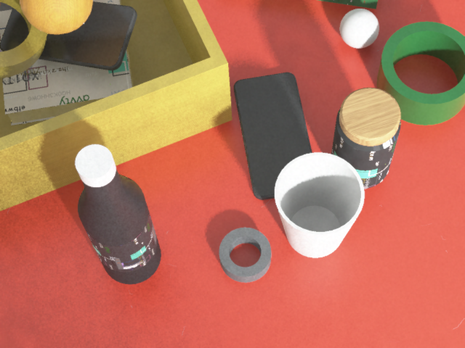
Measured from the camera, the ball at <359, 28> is 40.4 in away.
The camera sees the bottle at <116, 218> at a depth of 32.2 in.
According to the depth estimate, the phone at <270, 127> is 40.0 in from the camera.
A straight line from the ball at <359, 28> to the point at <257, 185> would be 8.0 in long.
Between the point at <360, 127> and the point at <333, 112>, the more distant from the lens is the point at <333, 112>.
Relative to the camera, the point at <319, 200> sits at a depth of 38.3 in.
